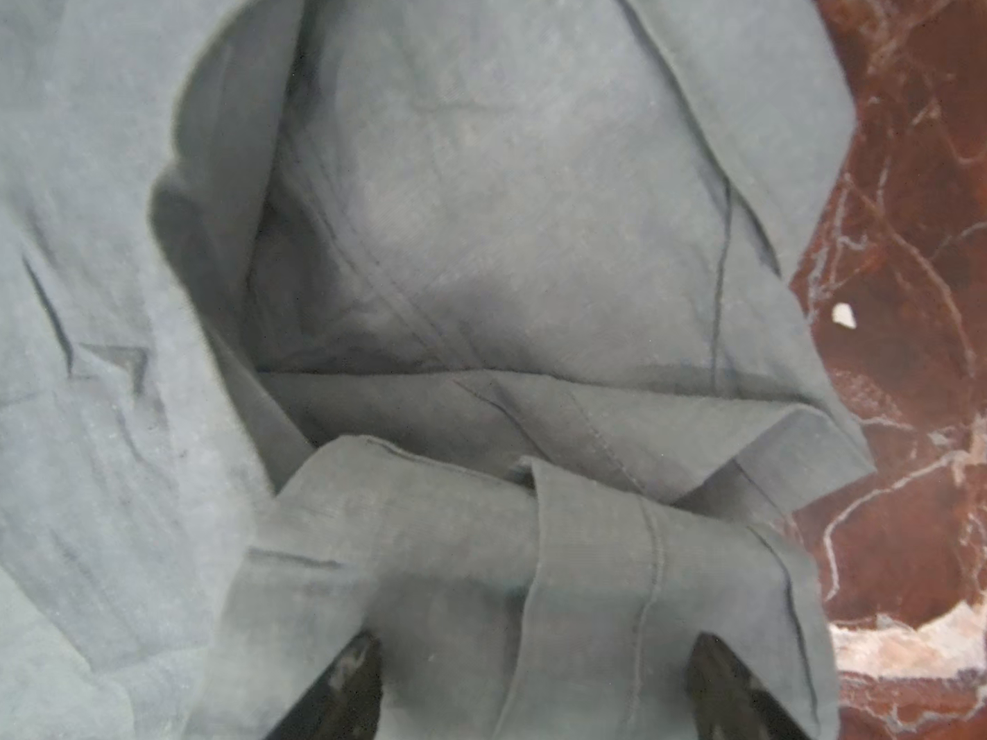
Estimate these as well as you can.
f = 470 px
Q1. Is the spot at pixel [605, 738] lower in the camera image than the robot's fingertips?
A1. yes

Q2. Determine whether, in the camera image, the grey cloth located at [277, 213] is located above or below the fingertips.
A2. above

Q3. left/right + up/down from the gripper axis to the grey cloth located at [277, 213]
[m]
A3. left by 0.068 meters, up by 0.070 meters

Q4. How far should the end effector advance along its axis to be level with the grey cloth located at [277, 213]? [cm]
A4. around 7.6 centimeters

